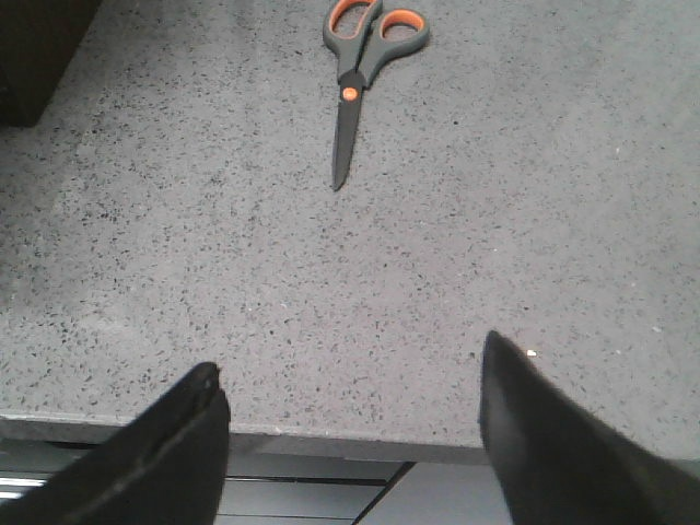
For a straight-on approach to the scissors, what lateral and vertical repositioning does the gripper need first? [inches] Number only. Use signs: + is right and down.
+0.3, -2.7
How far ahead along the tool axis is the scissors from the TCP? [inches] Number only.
12.8
